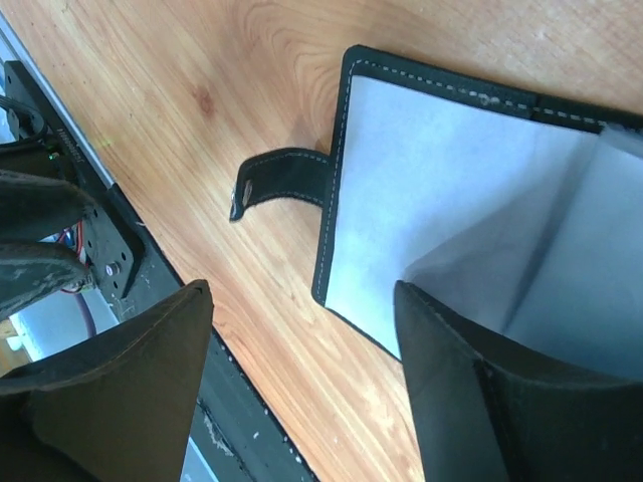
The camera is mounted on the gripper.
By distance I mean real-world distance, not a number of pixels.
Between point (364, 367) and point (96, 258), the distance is 0.25 m.
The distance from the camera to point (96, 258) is 0.33 m.
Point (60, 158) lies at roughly 0.30 m from the camera.
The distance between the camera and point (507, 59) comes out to 0.11 m.
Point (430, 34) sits 0.12 m from the camera.
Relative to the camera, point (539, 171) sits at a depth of 0.11 m.
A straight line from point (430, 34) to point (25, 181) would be 0.12 m long.
